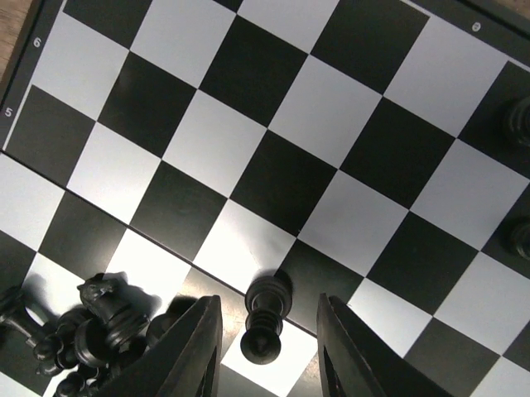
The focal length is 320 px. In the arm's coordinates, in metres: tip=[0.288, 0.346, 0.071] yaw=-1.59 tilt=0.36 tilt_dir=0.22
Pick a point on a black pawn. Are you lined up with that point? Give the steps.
Black pawn: pixel (269, 295)
Where the gripper would land: (276, 278)
Gap right in the image ≈ -0.002 m
Gap up in the image ≈ -0.004 m
Image right, in the arm's axes = (cos(yaw), sin(yaw)) = (cos(-1.59), sin(-1.59)) = (-0.019, -1.000)
Image up, in the arm's axes = (-sin(yaw), cos(yaw)) = (1.000, -0.019)
Move = gap right × image right + gap up × image up = -0.002 × (-0.019, -1.000) + (-0.004) × (1.000, -0.019) = (-0.004, 0.002) m
New position = tip + move = (0.288, 0.346) + (-0.004, 0.002) = (0.284, 0.348) m
Length of the move = √((-0.004)² + 0.002²) = 0.004 m
Lined up (within 0.02 m)? 0.004 < 0.02, so yes
